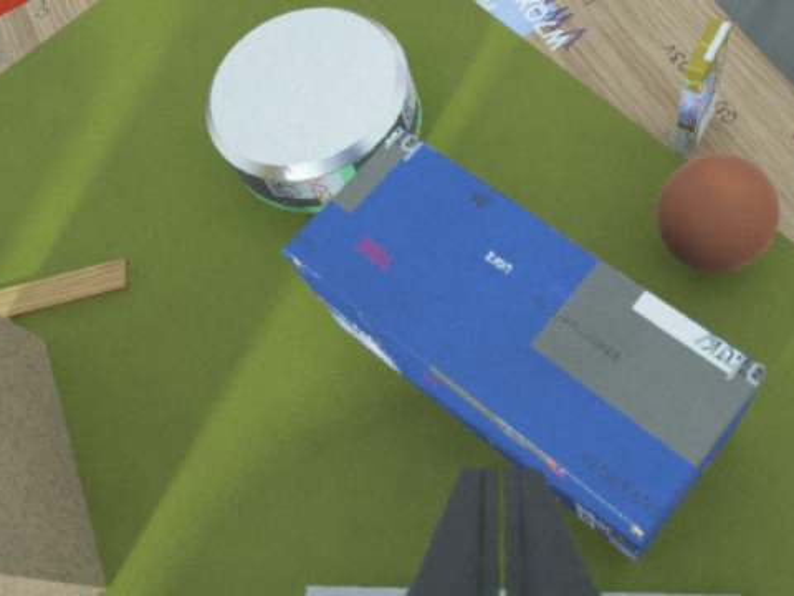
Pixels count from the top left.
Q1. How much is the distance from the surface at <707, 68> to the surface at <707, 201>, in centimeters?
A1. 4.7

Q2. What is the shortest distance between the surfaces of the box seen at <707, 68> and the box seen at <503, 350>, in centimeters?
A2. 8.2

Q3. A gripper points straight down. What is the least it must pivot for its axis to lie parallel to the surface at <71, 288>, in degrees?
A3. 89

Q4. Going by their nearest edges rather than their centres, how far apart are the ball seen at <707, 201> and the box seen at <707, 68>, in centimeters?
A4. 1.7

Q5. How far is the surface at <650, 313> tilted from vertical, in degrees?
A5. 90

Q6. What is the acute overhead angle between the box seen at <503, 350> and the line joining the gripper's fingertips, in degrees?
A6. 40

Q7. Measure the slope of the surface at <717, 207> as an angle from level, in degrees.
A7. 25

